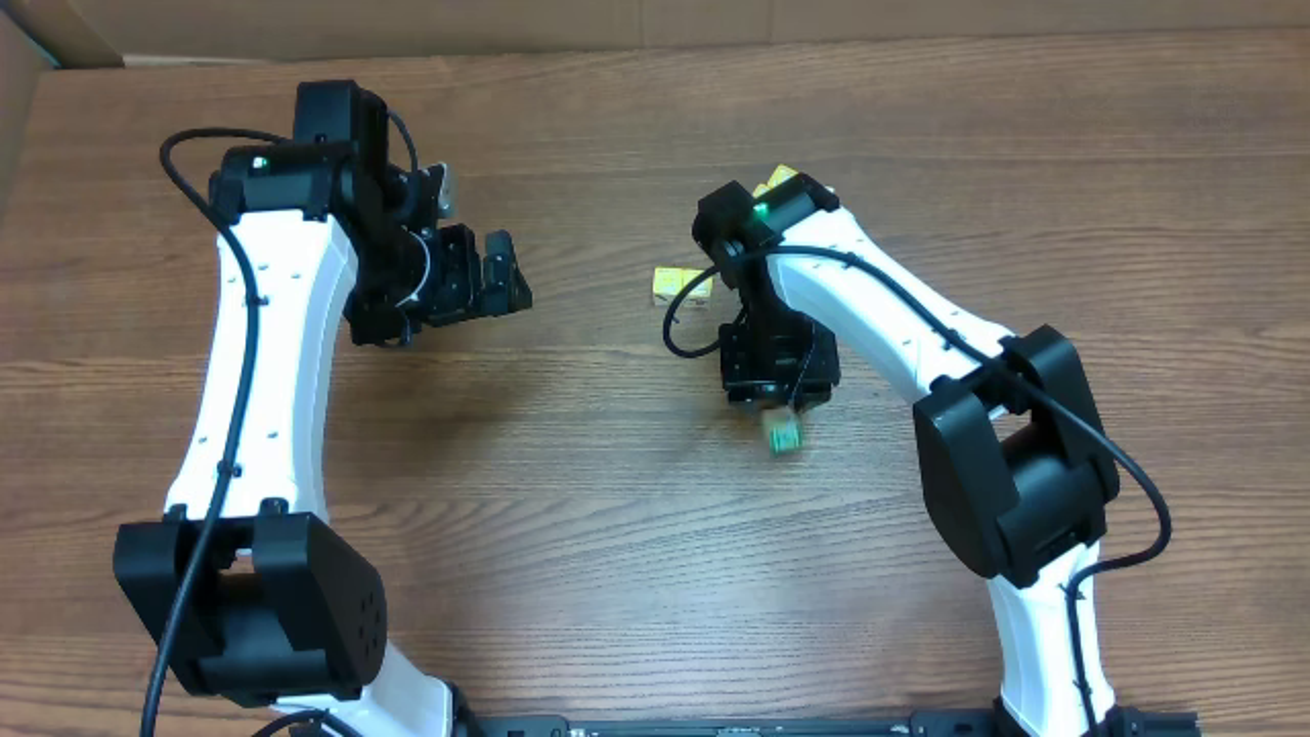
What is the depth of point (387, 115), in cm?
65.1
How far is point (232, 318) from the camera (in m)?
0.49
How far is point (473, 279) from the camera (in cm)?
68.9
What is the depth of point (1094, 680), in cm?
63.3
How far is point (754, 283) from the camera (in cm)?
68.1
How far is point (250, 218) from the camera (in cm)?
51.5
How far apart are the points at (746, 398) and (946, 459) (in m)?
0.32
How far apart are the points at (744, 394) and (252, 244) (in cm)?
44.2
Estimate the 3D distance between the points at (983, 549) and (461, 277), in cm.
40.4
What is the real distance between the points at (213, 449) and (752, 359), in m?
0.46
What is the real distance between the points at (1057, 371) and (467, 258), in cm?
41.1
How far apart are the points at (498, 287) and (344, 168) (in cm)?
18.1
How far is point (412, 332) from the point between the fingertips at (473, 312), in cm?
5.4
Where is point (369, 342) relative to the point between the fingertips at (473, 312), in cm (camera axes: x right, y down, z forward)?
-7.1, 2.8, -6.0
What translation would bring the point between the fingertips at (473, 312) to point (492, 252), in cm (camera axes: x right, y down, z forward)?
3.0, -4.0, -8.4
